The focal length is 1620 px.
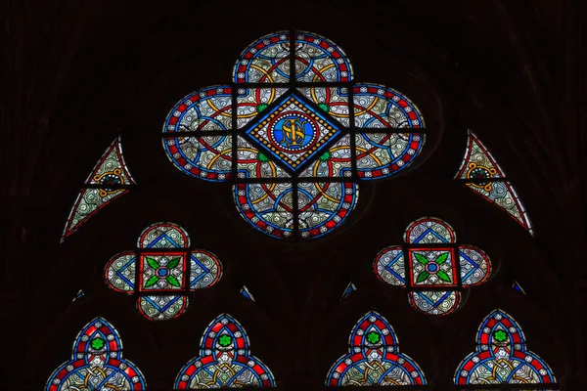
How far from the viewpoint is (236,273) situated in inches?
669

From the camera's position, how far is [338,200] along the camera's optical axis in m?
17.6

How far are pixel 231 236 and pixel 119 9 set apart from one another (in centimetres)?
278

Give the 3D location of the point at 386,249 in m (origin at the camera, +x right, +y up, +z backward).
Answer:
(1.00, -0.58, -17.22)

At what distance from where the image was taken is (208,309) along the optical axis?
1681cm

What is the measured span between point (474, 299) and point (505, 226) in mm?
948

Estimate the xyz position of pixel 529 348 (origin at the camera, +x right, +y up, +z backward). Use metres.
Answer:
(2.43, -1.57, -16.61)

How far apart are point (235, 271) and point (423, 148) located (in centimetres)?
262

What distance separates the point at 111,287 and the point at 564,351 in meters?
4.74

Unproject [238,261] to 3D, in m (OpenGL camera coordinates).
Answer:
(-0.58, -0.70, -17.08)

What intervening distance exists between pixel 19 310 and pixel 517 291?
16.8 feet

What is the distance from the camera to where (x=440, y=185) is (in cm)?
1753

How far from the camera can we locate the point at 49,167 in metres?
17.2

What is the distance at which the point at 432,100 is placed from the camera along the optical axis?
1809cm

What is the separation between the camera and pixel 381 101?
18.4 metres

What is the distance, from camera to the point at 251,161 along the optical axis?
1791cm

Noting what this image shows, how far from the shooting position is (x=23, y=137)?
16312 millimetres

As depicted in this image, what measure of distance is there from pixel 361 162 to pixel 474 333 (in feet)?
7.93
